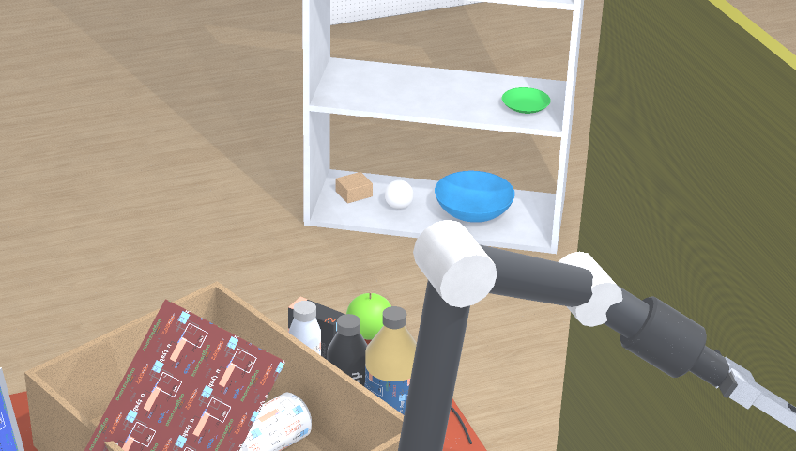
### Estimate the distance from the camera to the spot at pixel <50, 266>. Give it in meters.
About 3.59 meters

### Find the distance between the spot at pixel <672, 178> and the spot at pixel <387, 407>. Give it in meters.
About 0.49 meters

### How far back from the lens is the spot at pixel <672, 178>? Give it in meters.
About 2.14 meters

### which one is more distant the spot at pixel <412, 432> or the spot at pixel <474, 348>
The spot at pixel <474, 348>

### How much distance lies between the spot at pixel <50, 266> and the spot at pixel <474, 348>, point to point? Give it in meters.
About 0.96 meters

